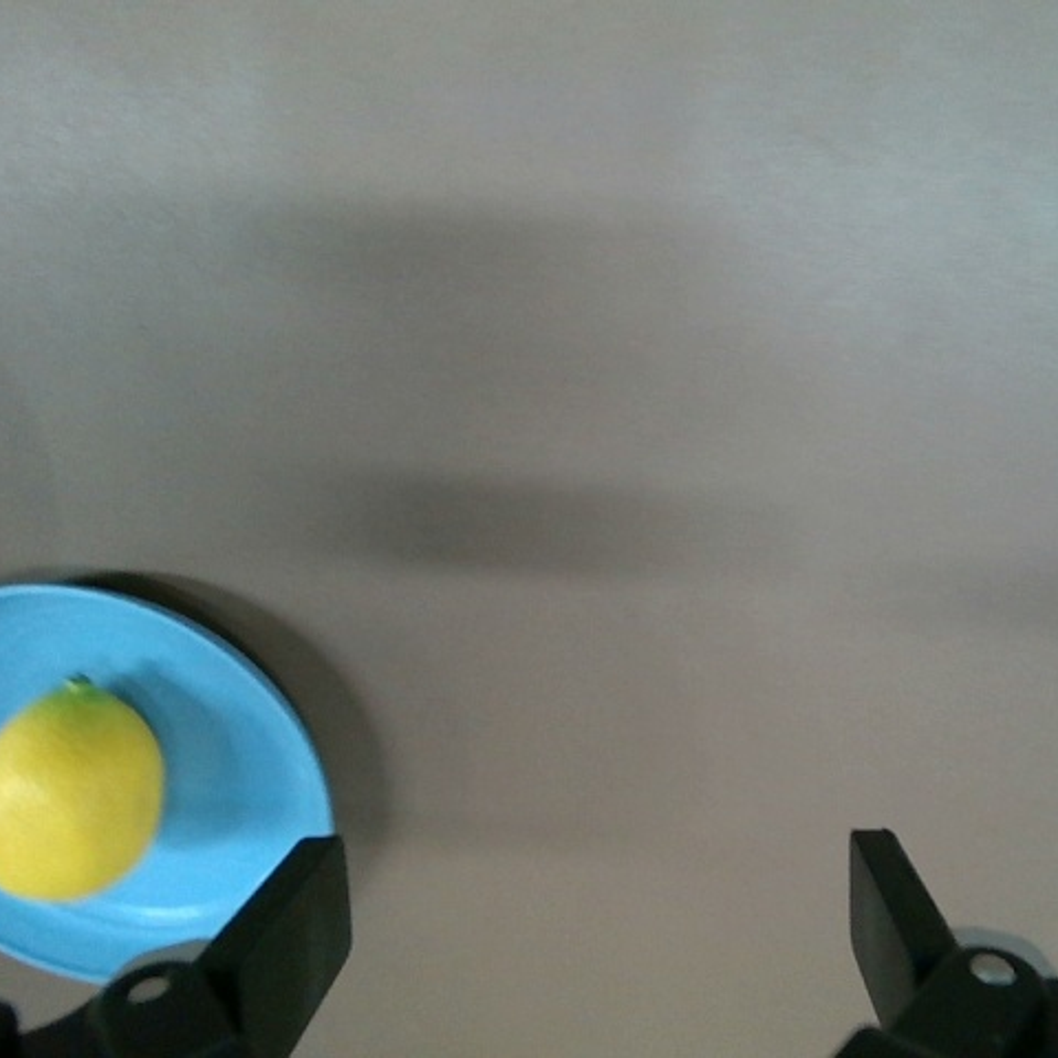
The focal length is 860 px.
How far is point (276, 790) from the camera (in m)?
0.370
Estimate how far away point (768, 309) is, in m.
0.311
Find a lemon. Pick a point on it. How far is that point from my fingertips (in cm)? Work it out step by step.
Where the fingertips would meet: pixel (601, 843), depth ~ 16.4 cm
Lemon: pixel (67, 790), depth ~ 31.7 cm
Forward = object depth - fingertip depth = 31.7 - 16.4 = 15.3 cm
Right of the fingertips ~ -21.1 cm
Down from the fingertips ~ 3.7 cm
Straight-line distance = sqrt(forward**2 + right**2 + down**2) = sqrt(15.3**2 + (-21.1)**2 + 3.7**2) = 26.3 cm
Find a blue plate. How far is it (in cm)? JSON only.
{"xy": [247, 741], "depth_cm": 36.4}
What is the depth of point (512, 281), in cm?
31.0
